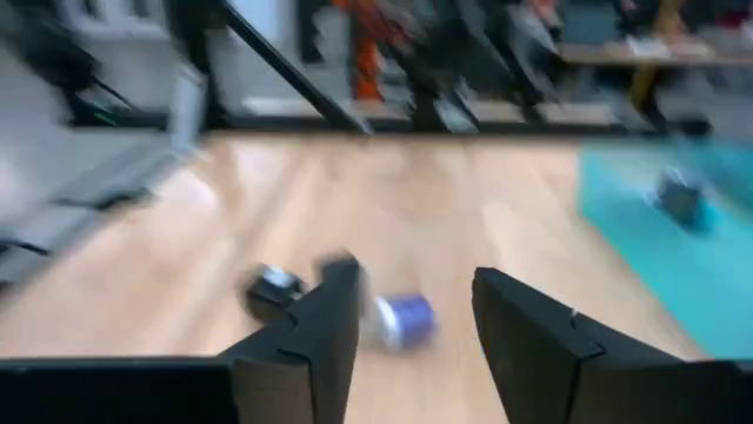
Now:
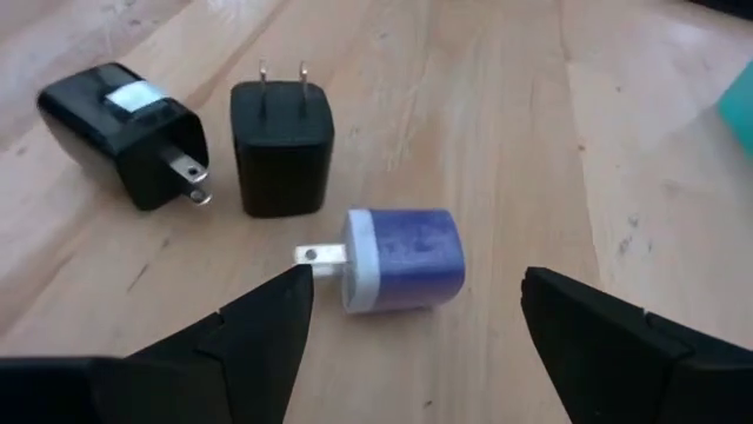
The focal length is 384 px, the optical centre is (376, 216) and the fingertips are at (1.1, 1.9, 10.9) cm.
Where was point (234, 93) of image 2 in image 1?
[315, 262]
